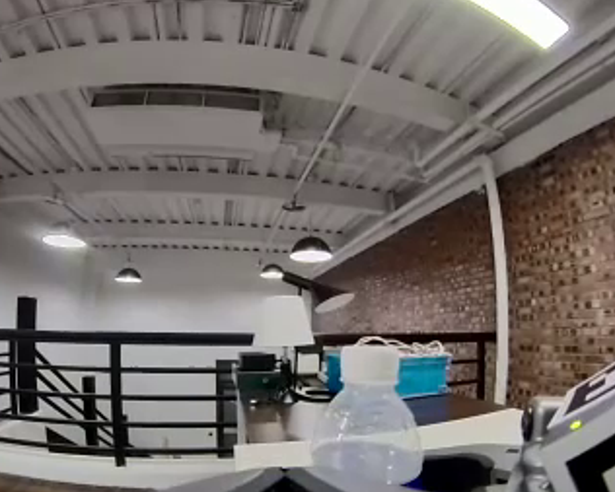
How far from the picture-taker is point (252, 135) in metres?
2.336

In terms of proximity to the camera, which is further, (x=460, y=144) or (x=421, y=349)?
(x=460, y=144)

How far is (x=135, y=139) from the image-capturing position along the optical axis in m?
2.149

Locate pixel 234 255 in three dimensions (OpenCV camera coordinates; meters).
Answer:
(-1.295, 0.147, 5.205)

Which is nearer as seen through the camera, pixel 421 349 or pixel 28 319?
pixel 421 349

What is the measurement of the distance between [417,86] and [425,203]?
139.3 centimetres

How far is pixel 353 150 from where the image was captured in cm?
280.4

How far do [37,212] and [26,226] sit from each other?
1.107ft

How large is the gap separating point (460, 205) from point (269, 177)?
2055 mm

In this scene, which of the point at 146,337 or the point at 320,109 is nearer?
the point at 146,337

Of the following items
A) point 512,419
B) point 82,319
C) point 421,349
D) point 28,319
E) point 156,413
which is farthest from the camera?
point 82,319

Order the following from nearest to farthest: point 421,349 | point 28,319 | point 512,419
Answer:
point 512,419 < point 421,349 < point 28,319

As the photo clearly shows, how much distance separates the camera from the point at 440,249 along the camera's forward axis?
3002 mm

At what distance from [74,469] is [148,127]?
2.466m

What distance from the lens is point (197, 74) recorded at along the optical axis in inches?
69.33

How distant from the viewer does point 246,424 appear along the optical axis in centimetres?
59.9

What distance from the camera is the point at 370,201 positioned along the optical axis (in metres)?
3.853

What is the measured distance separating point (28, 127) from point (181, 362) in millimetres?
3957

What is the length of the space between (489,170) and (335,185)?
1.792m

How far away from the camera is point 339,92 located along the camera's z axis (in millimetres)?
2022

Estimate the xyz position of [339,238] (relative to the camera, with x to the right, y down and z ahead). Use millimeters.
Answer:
(556, -141, 5220)

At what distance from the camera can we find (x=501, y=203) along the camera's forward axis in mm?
2365

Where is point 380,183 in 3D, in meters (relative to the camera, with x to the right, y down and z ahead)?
(0.896, -0.780, 3.740)
